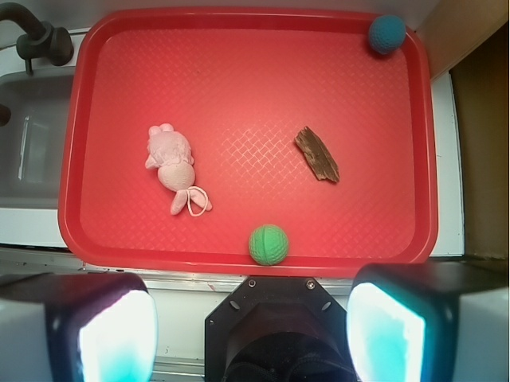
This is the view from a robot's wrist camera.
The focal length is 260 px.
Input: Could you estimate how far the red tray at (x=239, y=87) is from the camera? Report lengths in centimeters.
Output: about 32.8 centimeters
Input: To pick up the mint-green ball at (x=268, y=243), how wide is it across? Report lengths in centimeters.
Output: about 4.3 centimeters
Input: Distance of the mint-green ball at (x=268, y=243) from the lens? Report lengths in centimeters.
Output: about 27.7 centimeters
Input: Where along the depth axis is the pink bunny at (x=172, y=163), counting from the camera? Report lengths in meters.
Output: about 0.297 meters
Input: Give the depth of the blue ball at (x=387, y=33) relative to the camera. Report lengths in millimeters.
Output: about 298 millimeters
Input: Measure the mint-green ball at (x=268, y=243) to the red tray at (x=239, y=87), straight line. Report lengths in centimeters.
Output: about 19.6 centimeters
